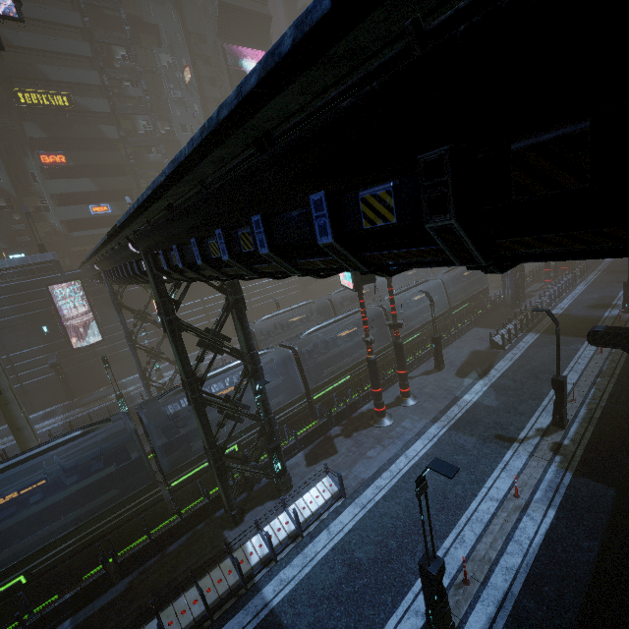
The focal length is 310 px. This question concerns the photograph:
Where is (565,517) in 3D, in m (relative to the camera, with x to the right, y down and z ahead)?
(8.49, 6.86, 10.63)

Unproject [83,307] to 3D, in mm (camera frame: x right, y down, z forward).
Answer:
(-22837, -727, 31031)

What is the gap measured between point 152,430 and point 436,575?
20.6 m

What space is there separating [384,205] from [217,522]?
1507cm

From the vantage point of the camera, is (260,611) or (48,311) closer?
(260,611)

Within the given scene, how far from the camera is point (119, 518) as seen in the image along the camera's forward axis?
1277cm

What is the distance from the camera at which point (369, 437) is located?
16.6m

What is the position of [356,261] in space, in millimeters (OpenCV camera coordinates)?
(480, -604, 3615)

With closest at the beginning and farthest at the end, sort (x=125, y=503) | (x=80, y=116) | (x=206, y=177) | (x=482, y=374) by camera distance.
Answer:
1. (x=206, y=177)
2. (x=125, y=503)
3. (x=482, y=374)
4. (x=80, y=116)

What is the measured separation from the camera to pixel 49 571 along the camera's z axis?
1146cm

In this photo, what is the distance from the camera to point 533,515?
1091 cm

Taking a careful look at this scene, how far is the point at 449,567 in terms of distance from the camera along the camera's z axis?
988 centimetres

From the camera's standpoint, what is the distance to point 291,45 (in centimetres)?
213

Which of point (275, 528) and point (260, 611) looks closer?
point (260, 611)

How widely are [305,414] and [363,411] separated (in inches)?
139

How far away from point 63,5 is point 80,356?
40.3 metres

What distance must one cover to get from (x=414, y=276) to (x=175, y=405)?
29.7 metres

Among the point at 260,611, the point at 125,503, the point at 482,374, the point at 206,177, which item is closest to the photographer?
the point at 206,177

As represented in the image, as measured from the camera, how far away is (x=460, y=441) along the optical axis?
14984 mm

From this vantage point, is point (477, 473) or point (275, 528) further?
point (477, 473)

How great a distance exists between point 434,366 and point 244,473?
1484 cm

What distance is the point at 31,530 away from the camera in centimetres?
1265

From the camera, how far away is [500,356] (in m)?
22.1
